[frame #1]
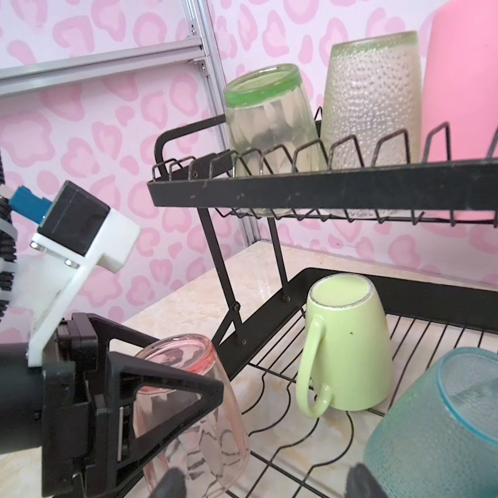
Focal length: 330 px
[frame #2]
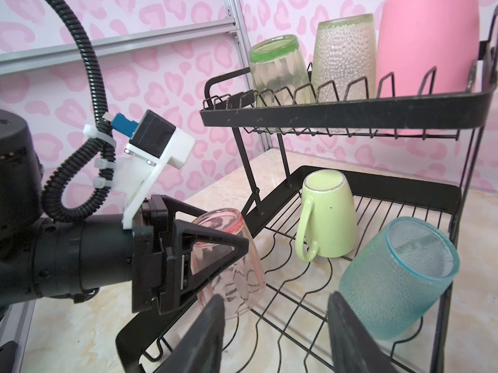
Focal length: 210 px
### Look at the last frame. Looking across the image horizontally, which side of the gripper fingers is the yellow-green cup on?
right

